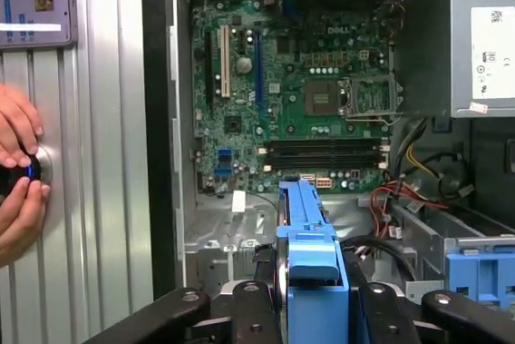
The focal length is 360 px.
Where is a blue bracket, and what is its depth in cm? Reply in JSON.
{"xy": [502, 279], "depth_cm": 30.0}
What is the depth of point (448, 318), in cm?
10.0
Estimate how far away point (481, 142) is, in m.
0.433
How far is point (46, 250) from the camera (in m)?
0.466
